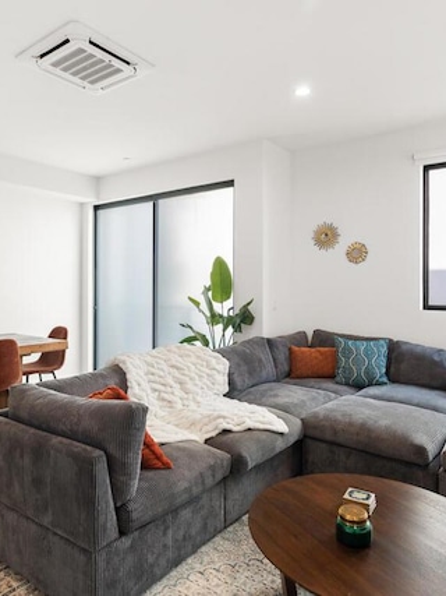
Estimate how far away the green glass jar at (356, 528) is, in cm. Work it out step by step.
Endpoints: (353, 502), (353, 549)
Real size: about 15.1 cm
Apparent size = 549 - 502 = 47 px
Focal length: about 450 px
Depth = focal length * real size / apparent size = 450 * 15.1 / 47 = 144.6 cm
